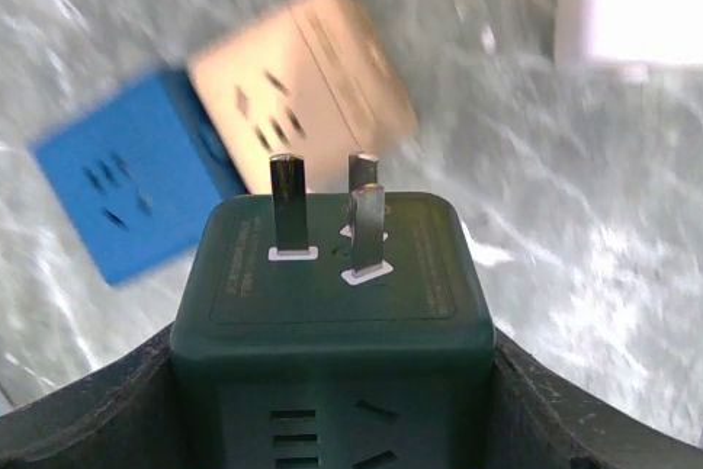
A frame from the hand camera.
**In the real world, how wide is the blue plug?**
59 mm

